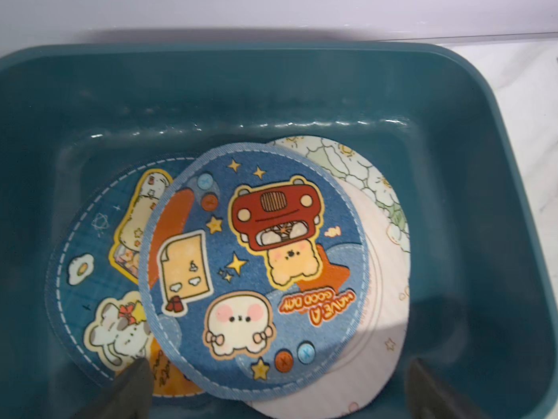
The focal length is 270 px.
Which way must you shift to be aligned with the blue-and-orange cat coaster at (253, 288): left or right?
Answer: I'm going with left.
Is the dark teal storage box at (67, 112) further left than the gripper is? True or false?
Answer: true
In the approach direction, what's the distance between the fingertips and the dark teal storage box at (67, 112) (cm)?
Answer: I'd say 14.3 cm.
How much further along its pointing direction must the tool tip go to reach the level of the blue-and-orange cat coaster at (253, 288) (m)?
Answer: 0.094 m along the approach axis.
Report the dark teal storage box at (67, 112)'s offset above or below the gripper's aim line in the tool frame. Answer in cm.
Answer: The gripper's vertical error to the dark teal storage box at (67, 112), expressed in its own frame, is 6.7 cm up.
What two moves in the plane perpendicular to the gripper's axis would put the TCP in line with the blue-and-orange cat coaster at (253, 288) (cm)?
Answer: The gripper should go 2.3 cm left and 4.3 cm down.
